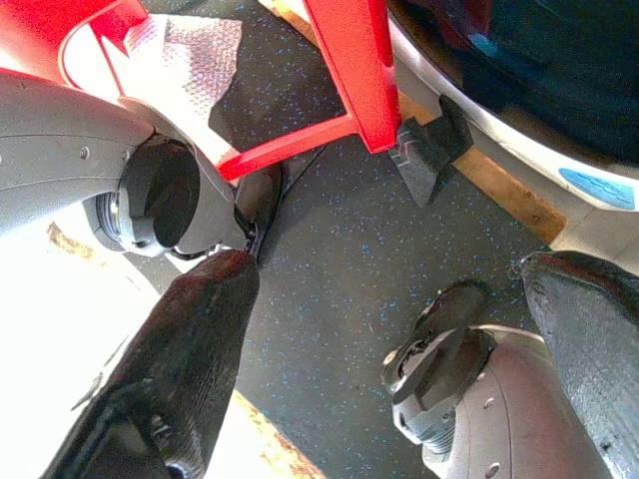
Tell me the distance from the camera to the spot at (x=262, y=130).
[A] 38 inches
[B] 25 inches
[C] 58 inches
[B] 25 inches
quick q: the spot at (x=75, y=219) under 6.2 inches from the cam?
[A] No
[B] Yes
[A] No
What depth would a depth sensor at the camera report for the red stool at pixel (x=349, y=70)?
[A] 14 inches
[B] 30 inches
[A] 14 inches
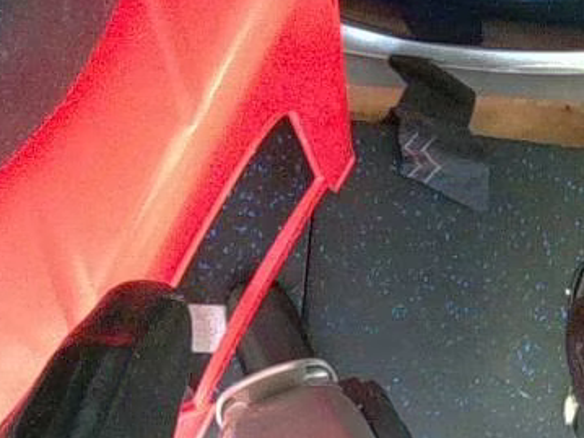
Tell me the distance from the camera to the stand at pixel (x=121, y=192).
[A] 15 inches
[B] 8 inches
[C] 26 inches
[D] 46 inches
[B] 8 inches
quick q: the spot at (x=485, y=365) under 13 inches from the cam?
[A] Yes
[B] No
[B] No
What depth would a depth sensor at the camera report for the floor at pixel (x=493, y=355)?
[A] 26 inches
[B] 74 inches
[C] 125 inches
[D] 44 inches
[A] 26 inches
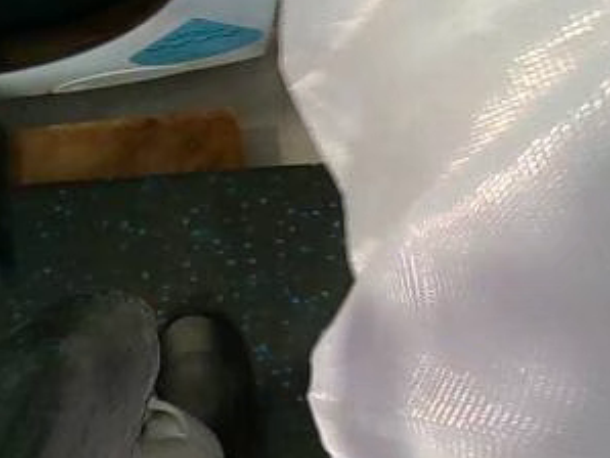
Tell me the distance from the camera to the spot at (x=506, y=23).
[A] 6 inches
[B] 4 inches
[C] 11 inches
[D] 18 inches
[A] 6 inches
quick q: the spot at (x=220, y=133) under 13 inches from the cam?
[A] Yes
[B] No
[B] No
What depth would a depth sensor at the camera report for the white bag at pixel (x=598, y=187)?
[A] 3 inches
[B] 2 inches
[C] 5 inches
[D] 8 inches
[C] 5 inches
